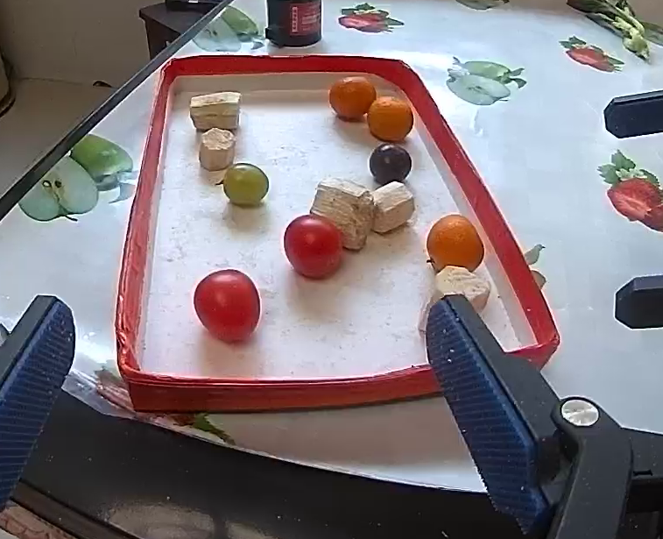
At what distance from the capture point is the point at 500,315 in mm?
290

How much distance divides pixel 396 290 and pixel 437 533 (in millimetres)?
135

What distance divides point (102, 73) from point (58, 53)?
0.219 metres

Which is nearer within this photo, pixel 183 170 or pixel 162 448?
pixel 162 448

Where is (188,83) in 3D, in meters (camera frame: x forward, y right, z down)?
(0.415, -0.117, -0.152)

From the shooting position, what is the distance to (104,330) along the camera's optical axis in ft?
0.858

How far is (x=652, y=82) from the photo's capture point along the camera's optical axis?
19.72 inches

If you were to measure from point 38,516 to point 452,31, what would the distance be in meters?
0.586

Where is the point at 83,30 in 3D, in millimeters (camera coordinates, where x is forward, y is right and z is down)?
(1722, -925, -878)

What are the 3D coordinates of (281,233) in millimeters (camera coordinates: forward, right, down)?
(317, -29, -21)

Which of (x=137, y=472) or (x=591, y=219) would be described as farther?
(x=591, y=219)

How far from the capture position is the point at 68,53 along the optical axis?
5.957ft

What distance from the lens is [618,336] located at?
28.3cm

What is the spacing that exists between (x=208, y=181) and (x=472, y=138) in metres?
0.210

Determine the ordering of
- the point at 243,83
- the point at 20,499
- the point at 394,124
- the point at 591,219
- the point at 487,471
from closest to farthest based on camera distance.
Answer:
the point at 487,471 → the point at 20,499 → the point at 591,219 → the point at 394,124 → the point at 243,83

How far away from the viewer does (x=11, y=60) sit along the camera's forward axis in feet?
6.171

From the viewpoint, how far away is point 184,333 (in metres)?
0.260

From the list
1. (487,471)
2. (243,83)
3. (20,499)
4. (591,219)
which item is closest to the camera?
(487,471)

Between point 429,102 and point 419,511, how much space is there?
0.295 meters

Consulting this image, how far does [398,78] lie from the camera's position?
0.439 meters

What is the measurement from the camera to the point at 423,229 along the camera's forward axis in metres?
0.333

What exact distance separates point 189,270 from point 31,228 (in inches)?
4.26

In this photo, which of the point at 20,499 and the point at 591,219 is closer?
the point at 20,499
